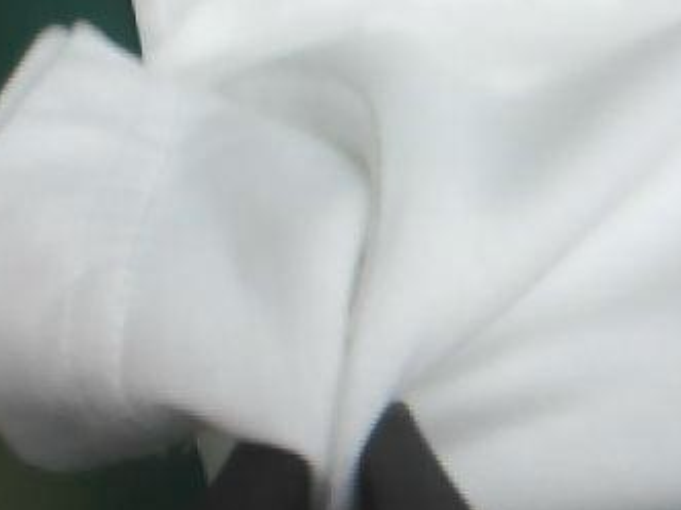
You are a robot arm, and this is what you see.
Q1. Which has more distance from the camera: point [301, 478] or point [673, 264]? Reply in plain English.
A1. Point [673, 264], by depth.

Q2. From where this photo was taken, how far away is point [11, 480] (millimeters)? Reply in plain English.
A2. Around 286 mm.

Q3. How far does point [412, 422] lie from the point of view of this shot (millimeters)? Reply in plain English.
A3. Approximately 110 mm.

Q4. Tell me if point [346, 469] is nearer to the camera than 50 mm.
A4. no

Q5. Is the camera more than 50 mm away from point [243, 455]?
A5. yes

